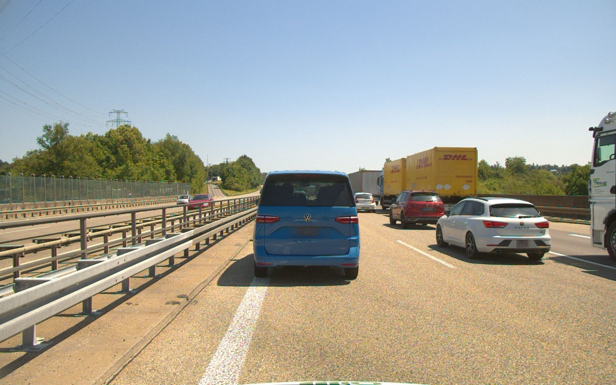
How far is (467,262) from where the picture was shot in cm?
1160

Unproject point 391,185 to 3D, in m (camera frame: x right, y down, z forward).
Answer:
(6.45, -0.27, 42.69)

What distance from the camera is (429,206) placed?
2222cm

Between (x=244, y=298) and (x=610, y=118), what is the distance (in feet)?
33.9

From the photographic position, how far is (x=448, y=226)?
47.4 ft

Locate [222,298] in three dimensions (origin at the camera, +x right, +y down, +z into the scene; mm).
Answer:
(-1306, 1506, 7486)

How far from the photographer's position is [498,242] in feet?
38.4

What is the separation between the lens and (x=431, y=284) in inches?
342

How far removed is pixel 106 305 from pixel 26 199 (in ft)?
149

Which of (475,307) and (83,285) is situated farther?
(475,307)

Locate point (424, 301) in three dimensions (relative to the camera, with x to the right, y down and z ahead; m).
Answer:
(1.61, 1.53, 7.43)

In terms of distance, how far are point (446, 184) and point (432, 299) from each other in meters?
23.2

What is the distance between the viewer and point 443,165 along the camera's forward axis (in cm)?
2991

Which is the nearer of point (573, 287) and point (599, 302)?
point (599, 302)

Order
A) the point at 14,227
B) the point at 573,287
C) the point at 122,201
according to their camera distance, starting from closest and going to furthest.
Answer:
the point at 14,227 < the point at 573,287 < the point at 122,201

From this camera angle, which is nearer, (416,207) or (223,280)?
(223,280)

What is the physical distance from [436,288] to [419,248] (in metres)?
6.17

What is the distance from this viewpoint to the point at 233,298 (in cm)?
753

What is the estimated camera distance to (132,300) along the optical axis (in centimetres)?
672

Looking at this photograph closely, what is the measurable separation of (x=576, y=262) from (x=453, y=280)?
4353mm

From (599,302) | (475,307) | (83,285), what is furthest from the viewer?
(599,302)

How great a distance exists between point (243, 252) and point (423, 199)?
11.5 m

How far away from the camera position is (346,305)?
23.3ft
